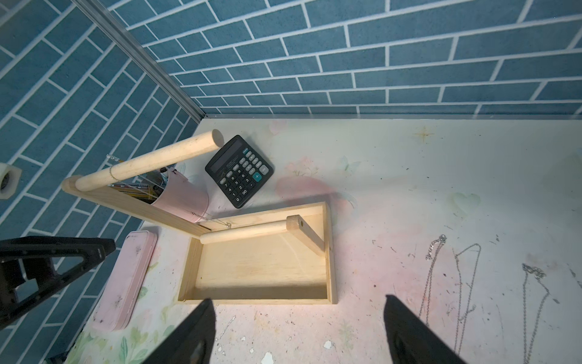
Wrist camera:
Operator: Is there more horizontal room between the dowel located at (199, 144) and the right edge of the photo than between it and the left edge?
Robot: Yes
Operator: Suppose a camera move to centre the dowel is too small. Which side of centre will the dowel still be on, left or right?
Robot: Left
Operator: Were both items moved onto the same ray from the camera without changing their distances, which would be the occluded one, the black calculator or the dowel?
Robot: The black calculator
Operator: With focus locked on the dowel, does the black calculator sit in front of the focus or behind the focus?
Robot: Behind the focus
